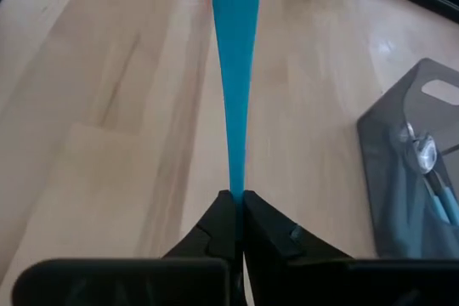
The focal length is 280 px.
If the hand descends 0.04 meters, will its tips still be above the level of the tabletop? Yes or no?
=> Yes.
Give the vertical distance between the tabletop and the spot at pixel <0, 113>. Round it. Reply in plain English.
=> Its height is 0.00 meters.
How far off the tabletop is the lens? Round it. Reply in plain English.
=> The camera is at 0.19 meters.
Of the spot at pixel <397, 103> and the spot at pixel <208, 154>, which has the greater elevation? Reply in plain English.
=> It's the spot at pixel <397, 103>.
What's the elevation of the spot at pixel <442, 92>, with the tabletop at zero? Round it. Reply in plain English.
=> Its height is 0.06 meters.
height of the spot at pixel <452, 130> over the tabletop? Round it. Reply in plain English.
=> It's 0.03 meters up.
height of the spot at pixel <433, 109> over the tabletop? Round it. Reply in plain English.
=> It's 0.04 meters up.
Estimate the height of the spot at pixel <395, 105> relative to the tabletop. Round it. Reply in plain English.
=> Its height is 0.05 meters.
